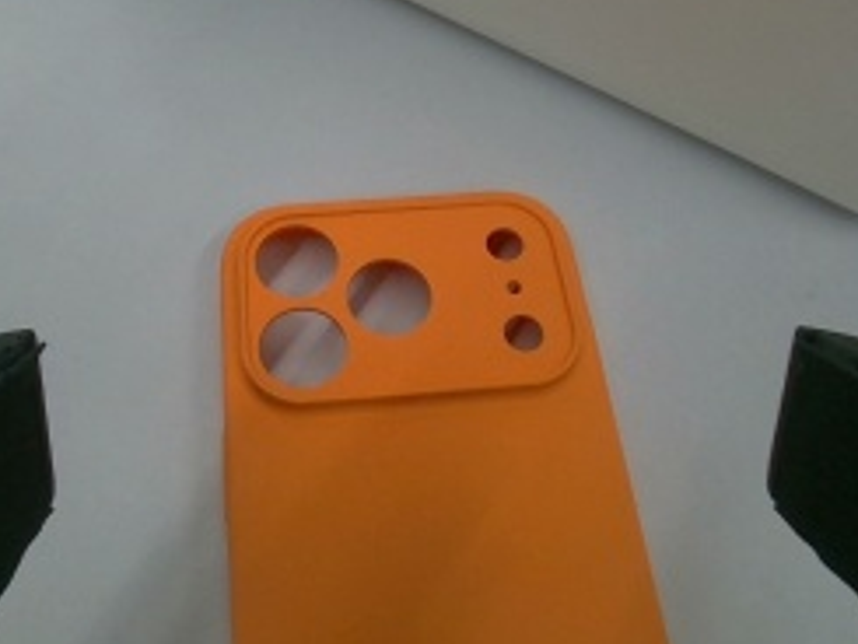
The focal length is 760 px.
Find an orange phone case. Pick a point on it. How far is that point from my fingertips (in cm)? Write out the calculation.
Where the fingertips would meet: at (394, 362), depth ≈ 11.4 cm
Orange phone case: at (446, 600), depth ≈ 13.4 cm
Forward = object depth − fingertip depth = 13.4 − 11.4 = 2.0 cm
Right of the fingertips ≈ 1.1 cm
Down from the fingertips ≈ 4.3 cm
Total distance = √(forward² + right² + down²) = √(2.0² + 1.1² + 4.3²) = 4.9 cm
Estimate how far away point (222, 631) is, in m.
0.140
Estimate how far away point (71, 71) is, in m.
0.192
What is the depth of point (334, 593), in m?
0.134
